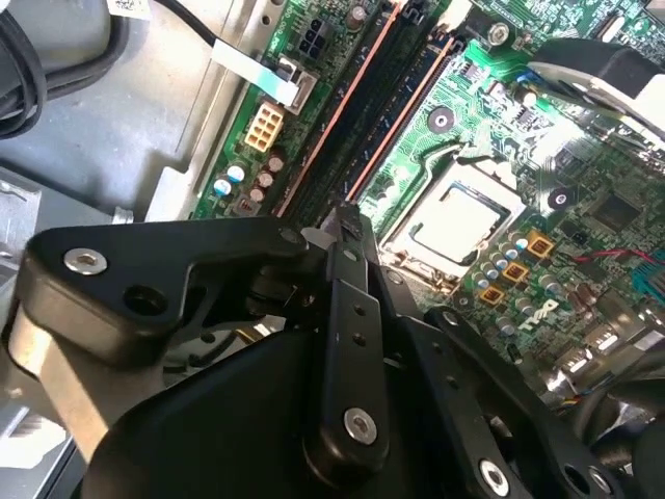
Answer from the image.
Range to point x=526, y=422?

8.9 cm

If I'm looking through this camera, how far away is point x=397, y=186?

20.0 cm

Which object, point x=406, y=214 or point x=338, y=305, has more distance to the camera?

point x=406, y=214

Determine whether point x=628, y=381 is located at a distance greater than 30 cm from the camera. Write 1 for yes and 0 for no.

0

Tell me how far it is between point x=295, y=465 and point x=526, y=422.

5.6 cm

